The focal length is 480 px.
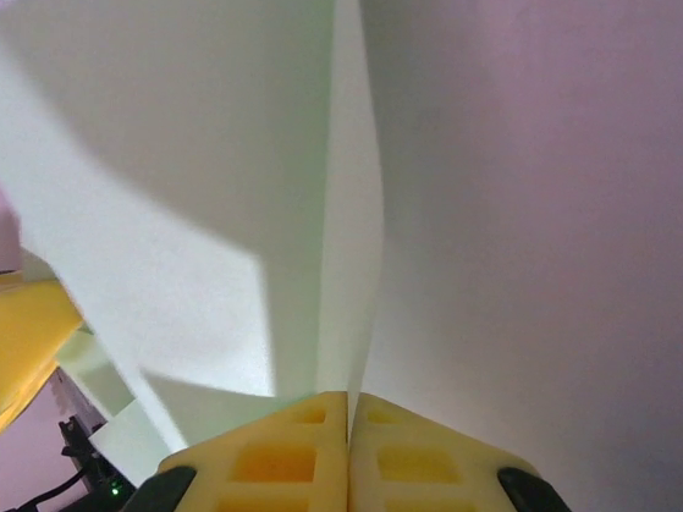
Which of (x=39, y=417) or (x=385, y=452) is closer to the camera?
(x=385, y=452)

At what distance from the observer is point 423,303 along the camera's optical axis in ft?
0.288

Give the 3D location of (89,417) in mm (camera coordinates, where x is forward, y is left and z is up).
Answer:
(539, 283, -181)

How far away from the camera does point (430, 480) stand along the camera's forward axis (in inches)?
2.90

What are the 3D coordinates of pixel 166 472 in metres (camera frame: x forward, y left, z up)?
(0.064, 0.023, -0.028)

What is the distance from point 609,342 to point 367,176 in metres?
0.048

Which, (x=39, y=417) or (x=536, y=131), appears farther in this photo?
(x=39, y=417)

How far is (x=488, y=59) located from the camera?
0.065 metres

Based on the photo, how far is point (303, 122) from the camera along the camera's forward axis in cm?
9.7

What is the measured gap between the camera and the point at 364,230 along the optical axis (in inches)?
3.72

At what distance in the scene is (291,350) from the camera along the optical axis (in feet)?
0.436

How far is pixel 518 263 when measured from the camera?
7.2 centimetres

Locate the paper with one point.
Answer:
(186, 158)

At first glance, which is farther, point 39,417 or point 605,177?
point 39,417

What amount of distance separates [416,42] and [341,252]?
4.6 cm

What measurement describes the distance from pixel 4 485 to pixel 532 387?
819 mm

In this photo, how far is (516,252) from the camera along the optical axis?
2.82 inches
